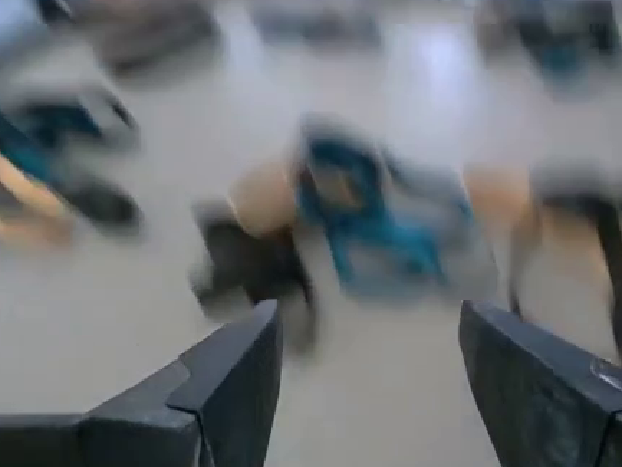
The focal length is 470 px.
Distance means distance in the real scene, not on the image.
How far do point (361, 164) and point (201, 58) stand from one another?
270 mm

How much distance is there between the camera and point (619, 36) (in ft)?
1.692

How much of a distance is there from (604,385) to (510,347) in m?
0.018

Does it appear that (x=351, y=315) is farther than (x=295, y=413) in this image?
Yes

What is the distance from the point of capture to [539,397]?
0.071m

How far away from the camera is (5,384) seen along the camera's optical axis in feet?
0.809

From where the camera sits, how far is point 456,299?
274mm

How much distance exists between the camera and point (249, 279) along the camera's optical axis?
271mm

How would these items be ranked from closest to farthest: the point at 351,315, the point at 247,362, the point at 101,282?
the point at 247,362 → the point at 351,315 → the point at 101,282

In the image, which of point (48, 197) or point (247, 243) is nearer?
point (247, 243)

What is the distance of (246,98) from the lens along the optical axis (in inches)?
17.56

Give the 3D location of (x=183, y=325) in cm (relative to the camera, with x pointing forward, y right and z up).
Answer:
(26.8, -7.3, -5.3)

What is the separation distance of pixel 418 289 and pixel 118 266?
190mm

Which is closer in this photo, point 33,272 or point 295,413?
point 295,413

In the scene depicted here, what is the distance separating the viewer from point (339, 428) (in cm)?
22.3

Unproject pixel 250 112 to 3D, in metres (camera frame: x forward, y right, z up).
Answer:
(0.429, -0.055, 0.110)

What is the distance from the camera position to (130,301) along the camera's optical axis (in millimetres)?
283

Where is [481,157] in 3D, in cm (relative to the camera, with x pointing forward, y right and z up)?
(37.0, 13.8, 6.1)

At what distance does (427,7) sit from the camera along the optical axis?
23.38 inches

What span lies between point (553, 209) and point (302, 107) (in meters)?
0.237

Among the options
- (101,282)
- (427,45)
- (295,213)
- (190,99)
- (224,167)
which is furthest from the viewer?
(427,45)

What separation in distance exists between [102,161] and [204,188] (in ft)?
0.318

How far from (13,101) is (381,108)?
35.1cm
